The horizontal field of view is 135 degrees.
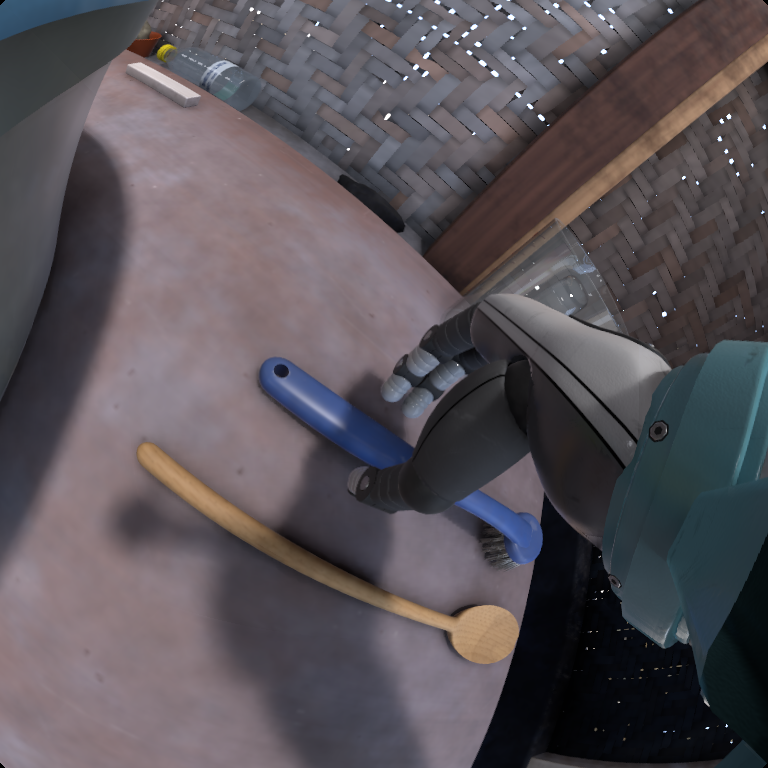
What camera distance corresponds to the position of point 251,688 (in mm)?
101

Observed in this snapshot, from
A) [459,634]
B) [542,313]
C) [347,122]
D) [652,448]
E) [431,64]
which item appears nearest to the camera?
[652,448]

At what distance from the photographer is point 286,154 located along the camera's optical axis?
0.277 metres

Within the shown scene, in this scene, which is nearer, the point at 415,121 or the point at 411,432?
the point at 411,432

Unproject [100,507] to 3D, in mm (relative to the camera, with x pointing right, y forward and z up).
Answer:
(-128, 100, -56)

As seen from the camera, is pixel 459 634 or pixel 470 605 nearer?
pixel 459 634

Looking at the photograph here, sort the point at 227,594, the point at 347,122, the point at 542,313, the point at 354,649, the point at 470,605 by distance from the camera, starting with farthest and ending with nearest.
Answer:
1. the point at 347,122
2. the point at 470,605
3. the point at 354,649
4. the point at 227,594
5. the point at 542,313

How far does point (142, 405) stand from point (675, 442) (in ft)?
0.621

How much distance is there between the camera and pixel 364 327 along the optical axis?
0.798 ft

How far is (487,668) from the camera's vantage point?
0.180m

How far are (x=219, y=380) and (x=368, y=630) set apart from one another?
0.166 meters

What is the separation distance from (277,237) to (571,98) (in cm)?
36.1

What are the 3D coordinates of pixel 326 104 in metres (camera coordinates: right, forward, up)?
(-0.079, 0.326, 0.384)

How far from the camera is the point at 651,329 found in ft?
1.229

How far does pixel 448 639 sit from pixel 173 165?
16.60 inches

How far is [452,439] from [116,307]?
0.183m

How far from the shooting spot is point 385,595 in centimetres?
15.5

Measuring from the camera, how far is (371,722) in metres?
0.120

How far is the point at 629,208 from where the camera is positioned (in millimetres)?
282

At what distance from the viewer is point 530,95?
0.785 ft

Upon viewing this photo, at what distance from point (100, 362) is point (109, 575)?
4.08 inches

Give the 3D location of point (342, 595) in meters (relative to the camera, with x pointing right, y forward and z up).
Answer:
(-0.023, 0.153, -0.117)

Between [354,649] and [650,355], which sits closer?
[650,355]
